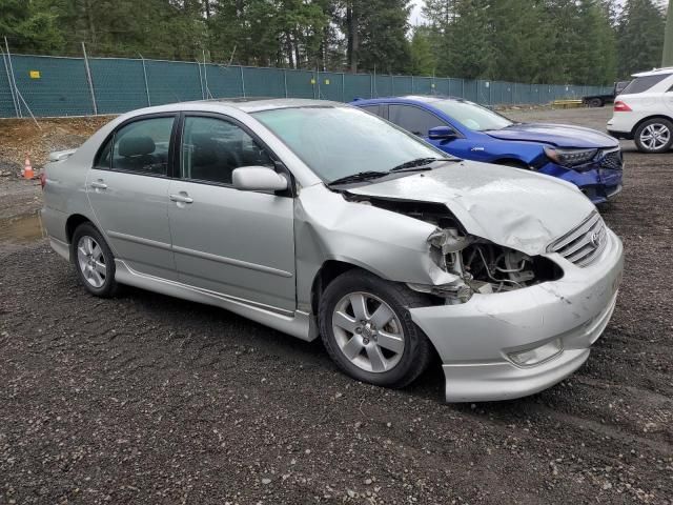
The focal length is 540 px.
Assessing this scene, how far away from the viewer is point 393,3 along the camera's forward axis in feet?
156

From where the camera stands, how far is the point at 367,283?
2.94 metres

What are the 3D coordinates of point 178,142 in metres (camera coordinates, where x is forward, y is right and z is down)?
(3.95, -1.15, -0.80)

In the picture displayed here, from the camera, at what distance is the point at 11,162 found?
13758mm

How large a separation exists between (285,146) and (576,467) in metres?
2.35

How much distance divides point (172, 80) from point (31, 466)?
818 inches

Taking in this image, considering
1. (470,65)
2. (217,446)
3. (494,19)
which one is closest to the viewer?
(217,446)

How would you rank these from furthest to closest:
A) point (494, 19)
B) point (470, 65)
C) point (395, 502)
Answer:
1. point (494, 19)
2. point (470, 65)
3. point (395, 502)

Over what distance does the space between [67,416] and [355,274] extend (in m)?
1.76

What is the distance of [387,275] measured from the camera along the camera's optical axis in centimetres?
283

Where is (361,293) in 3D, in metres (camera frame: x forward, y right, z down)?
(2.99, 0.14, 0.22)

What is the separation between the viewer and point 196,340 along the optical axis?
387 cm

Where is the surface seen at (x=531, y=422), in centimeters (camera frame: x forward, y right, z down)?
(274, 98, 85)

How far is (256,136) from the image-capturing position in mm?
3518

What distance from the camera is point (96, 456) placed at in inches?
104

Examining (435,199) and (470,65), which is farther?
(470,65)

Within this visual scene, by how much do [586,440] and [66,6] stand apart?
38460 millimetres

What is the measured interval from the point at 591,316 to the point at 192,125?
2.87 m

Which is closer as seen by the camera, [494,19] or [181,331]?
[181,331]

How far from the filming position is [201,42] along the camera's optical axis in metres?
40.3

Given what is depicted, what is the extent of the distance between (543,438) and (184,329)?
8.51 feet

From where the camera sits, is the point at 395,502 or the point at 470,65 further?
the point at 470,65

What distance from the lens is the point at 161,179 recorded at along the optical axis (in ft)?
13.1
